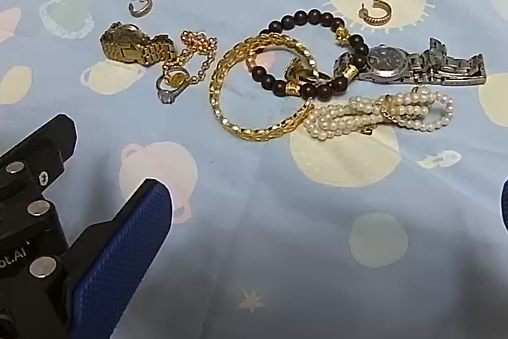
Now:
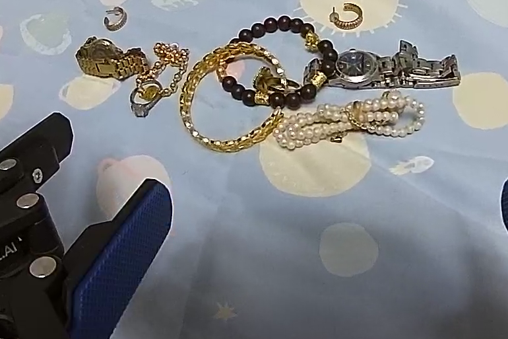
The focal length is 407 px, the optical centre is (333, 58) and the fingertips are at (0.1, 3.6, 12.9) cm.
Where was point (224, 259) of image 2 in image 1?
[252, 248]
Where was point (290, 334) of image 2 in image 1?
[317, 323]
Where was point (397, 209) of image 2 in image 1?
[425, 201]
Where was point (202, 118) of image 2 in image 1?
[232, 107]
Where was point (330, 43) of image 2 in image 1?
[361, 37]
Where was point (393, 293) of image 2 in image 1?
[421, 284]
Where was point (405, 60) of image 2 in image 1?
[434, 57]
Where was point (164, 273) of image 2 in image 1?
[188, 263]
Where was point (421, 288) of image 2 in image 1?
[449, 279]
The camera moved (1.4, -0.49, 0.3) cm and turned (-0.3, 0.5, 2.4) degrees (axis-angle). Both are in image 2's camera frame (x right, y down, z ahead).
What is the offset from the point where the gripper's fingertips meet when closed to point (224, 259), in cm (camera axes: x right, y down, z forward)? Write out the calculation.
In image 1: (252, 248)
Lens distortion: too large to triangulate
Depth by eye ≈ 15.3 cm
Right of the camera ≈ -4.6 cm
Down from the camera ≈ 8.5 cm
From the fingertips = (right, down, depth) - fingertips = (-4.6, 8.5, 15.3) - (0.1, 3.6, 12.9) = (-4.7, 4.9, 2.4) cm
Between the fingers? no
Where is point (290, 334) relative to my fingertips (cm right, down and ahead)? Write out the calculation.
In image 1: (317, 323)
Lens distortion: too large to triangulate
Depth by eye ≈ 13.2 cm
Right of the camera ≈ -1.7 cm
Down from the camera ≈ 10.7 cm
From the fingertips = (right, down, depth) - fingertips = (-1.7, 10.7, 13.2) - (0.1, 3.6, 12.9) = (-1.8, 7.1, 0.3) cm
Between the fingers? no
